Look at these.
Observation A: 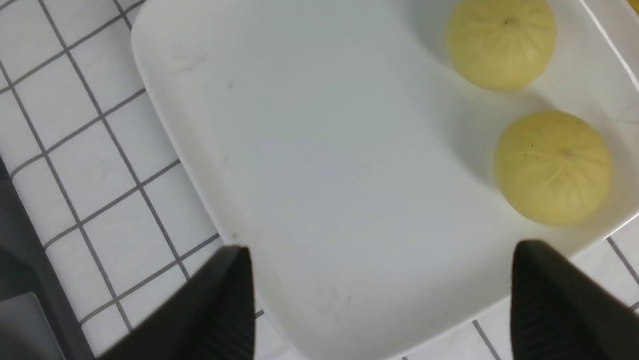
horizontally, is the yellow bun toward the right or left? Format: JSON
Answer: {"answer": "right"}
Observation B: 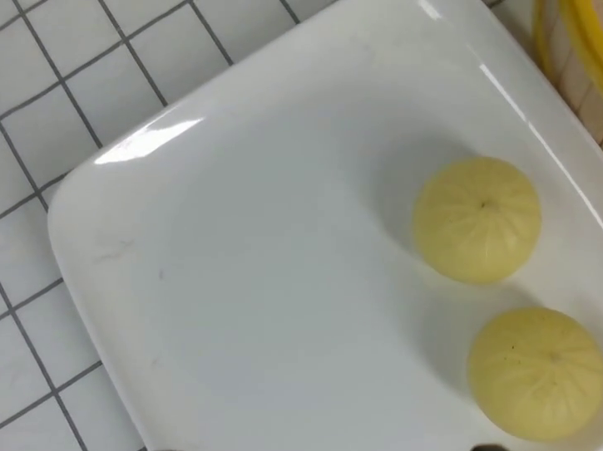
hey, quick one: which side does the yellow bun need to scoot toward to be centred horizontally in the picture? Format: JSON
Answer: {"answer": "left"}
